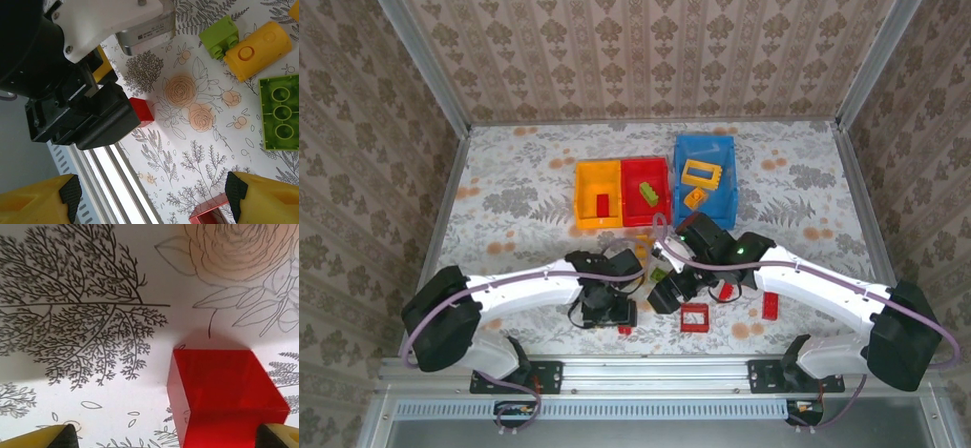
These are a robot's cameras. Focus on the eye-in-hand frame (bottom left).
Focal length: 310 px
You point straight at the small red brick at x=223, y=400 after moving 0.017 meters right and 0.009 meters up.
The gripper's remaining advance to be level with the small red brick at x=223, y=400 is 0.007 meters.
